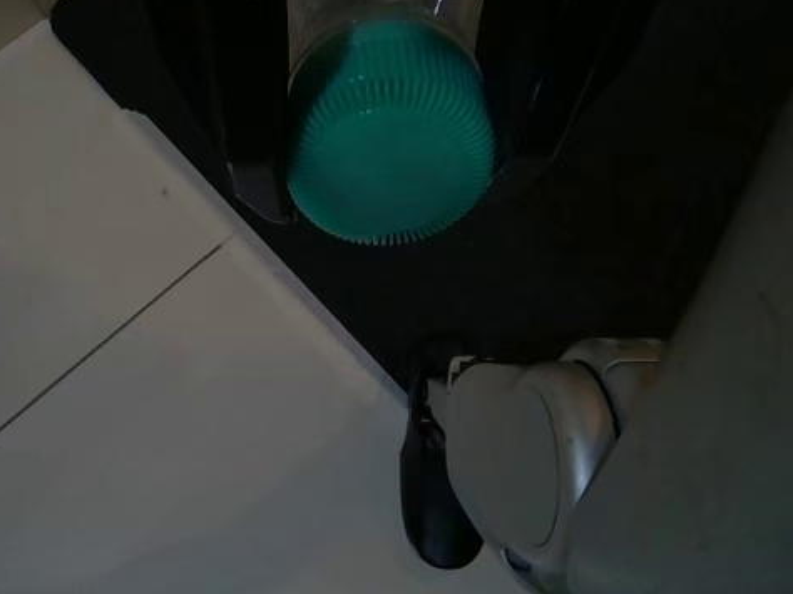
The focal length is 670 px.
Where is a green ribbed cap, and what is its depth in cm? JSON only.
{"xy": [392, 144], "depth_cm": 8.1}
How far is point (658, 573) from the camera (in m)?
0.17
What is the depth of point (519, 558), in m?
0.26
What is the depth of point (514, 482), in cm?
25.7
